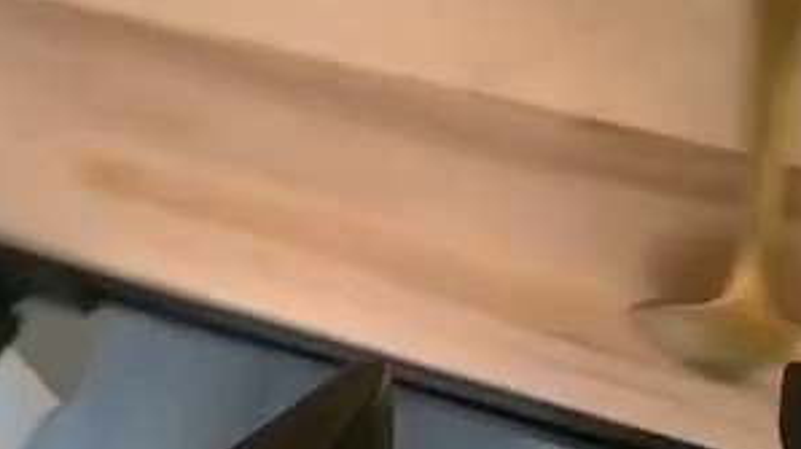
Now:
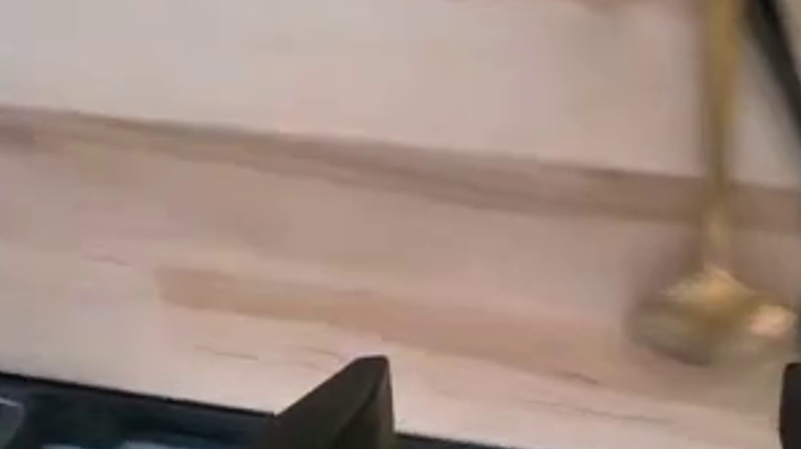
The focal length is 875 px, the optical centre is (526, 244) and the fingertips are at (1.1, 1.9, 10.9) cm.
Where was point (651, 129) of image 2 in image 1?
[681, 86]
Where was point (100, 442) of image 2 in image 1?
[71, 298]
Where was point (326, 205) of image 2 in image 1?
[258, 118]
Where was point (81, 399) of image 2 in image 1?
[28, 265]
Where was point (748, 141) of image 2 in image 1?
out of view
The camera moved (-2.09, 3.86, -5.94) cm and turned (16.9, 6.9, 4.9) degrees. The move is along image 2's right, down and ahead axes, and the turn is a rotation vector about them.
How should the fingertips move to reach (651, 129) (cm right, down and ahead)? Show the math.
In image 1: (681, 86)
Lens distortion: small
Corrected for the turn = (681, 86) rotated by (-16.9, -6.9, -4.9) degrees = (570, 339)
Shift in y = 339 - 129 = 210 px
Pixels from centre = 339 - 244 = 95 px
Depth = (focal length * move down - pixels from centre * move ahead) / shift = (875 * 3.86 - 95 * (-5.94)) / 210 = (3377.5 - (-564.3)) / 210 = 3941.8 / 210 = 18.8 cm
Right of the camera = (x - centre x) * depth / focal length = (651 - 526) * 18.8 / 875 = 2.7 cm
Down from the camera = (y - centre y) * depth / focal length = (129 - 244) * 18.8 / 875 = -2.5 cm
From the fingertips = (right, down, depth) - fingertips = (2.7, -2.5, 18.8) - (1.1, 1.9, 10.9) = (1.6, -4.4, 7.9) cm
Between the fingers? no
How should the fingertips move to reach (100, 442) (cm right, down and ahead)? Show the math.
In image 1: (71, 298)
Lens distortion: small
Corrected for the turn = (71, 298) rotated by (-16.9, -6.9, -4.9) degrees = (-96, 637)
Shift in x = -96 - 100 = -196 px
Pixels from centre = -96 - 526 = -622 px
Depth = (focal length * move right - pixels from centre * move ahead) / shift = (875 * (-2.09) - (-622) * (-5.94)) / (-196) = (-1828.75 - 3694.68) / (-196) = -5523.43 / (-196) = 28.2 cm
Right of the camera ≈ -13.9 cm
Down from the camera ≈ 6.4 cm
From the fingertips = (right, down, depth) - fingertips = (-13.9, 6.4, 28.2) - (1.1, 1.9, 10.9) = (-15.0, 4.5, 17.3) cm
Between the fingers? no
